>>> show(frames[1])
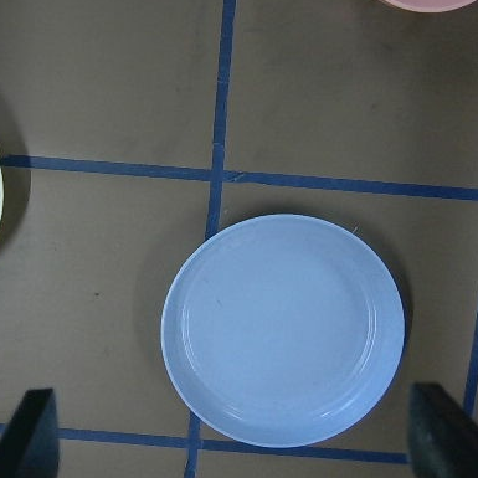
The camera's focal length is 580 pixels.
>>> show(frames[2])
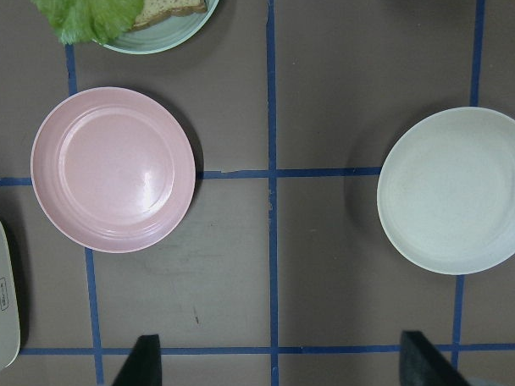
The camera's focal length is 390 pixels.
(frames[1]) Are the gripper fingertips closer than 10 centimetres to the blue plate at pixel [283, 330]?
No
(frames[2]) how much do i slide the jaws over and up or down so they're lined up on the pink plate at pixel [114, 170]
Left 18.2 centimetres; up 5.8 centimetres
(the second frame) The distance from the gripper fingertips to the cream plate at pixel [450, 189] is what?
About 40.2 centimetres
